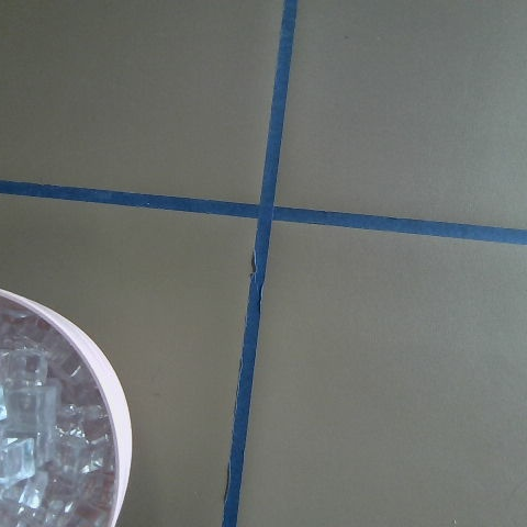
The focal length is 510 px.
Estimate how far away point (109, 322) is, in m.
0.375
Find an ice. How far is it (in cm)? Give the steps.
Pixel: (9, 463)
Opposite edges: (7, 439), (7, 485)
Size in the image = 485 − 439 = 46 px
Actual size ≈ 2.8 cm
Distance from the camera = focal length × actual size ÷ size in the image = 510 × 2.8 ÷ 46 = 31.0 cm
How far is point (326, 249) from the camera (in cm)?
36.1
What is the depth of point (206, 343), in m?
0.367
